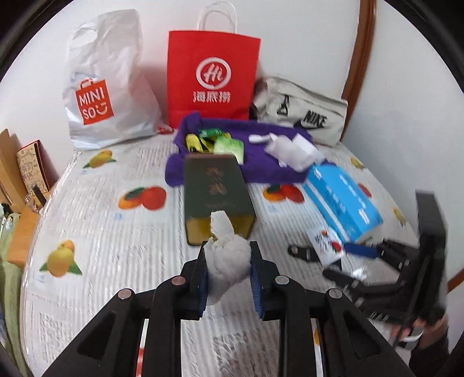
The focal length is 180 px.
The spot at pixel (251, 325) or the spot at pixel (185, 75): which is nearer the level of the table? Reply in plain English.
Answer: The spot at pixel (251, 325) is lower.
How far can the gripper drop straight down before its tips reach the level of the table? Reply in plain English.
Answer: I'd estimate 8.8 cm.
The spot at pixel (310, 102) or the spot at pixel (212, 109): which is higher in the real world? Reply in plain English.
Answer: It's the spot at pixel (310, 102).
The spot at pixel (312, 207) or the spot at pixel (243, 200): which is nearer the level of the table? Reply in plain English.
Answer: It's the spot at pixel (312, 207).
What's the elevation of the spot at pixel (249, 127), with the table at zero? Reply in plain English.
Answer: It's 2.3 cm up.
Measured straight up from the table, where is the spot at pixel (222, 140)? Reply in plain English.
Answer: Its height is 5.0 cm.
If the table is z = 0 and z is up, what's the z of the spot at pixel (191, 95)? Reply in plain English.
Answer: It's 9.5 cm up.
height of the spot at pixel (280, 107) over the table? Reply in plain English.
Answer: It's 8.5 cm up.
